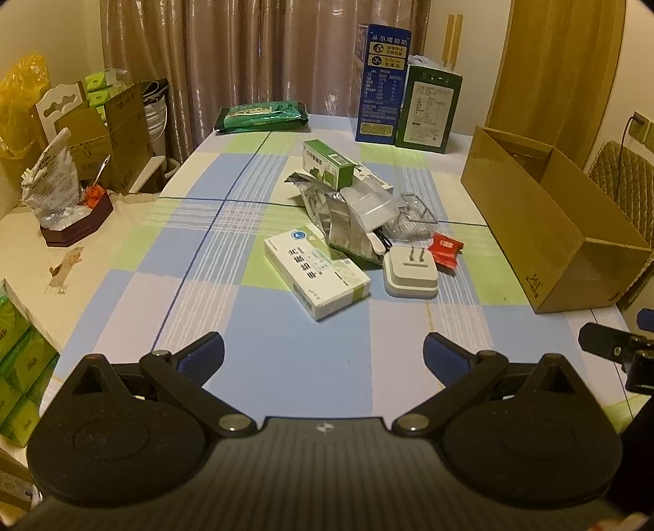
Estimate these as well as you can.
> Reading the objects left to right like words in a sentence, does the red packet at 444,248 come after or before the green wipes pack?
after
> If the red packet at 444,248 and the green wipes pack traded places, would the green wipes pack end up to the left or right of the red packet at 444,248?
right
